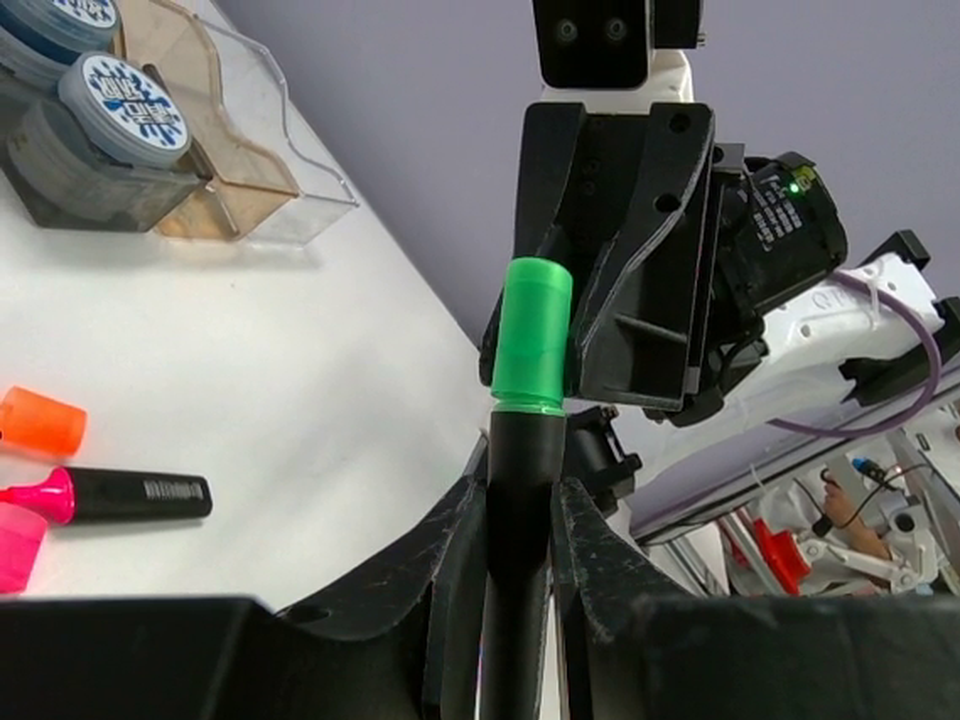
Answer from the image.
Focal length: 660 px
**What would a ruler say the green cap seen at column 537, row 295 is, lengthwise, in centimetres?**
3.4cm.

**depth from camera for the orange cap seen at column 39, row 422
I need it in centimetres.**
29.7cm.

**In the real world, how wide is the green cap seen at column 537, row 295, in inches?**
0.6in.

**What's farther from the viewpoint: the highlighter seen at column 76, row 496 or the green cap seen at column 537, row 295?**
The highlighter.

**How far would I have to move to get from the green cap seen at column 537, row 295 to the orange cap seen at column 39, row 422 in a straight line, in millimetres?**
275mm.

